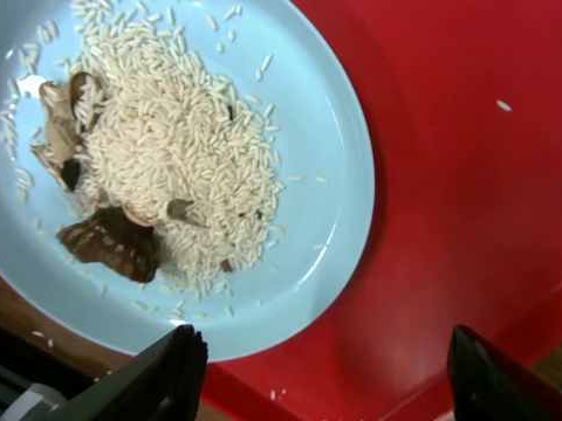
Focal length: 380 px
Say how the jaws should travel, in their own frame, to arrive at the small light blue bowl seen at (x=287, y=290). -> 0.019 m left, 0.049 m down, 0.085 m forward.
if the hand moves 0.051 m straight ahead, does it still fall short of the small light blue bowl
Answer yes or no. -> Yes.
